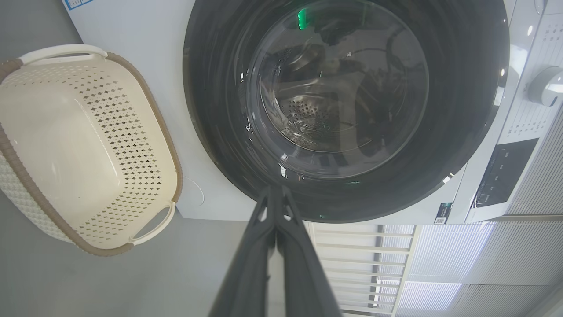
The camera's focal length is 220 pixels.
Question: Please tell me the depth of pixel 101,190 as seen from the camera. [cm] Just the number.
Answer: 42

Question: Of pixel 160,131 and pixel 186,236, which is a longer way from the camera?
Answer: pixel 186,236

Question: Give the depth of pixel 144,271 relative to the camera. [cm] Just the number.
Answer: 50

